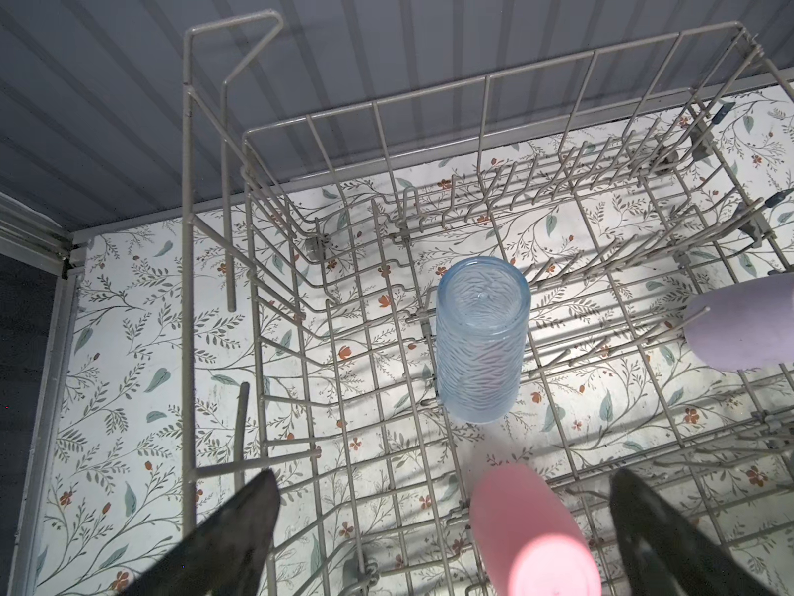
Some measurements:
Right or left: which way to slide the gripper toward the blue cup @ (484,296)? right
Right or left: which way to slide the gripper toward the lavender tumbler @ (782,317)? right
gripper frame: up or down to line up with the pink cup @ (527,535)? down
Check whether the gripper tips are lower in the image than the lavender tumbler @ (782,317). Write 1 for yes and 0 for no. 1
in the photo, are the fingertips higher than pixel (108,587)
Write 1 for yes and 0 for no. 1
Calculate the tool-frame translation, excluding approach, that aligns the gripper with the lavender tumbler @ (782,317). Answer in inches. 10.3 inches to the right, then 1.6 inches down
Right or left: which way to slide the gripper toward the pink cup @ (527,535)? right
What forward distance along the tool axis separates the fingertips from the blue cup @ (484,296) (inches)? ~5.6 inches
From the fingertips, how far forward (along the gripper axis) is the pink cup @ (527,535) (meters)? ~0.064 meters
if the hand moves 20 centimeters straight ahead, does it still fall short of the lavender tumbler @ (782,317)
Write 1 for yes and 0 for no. 0
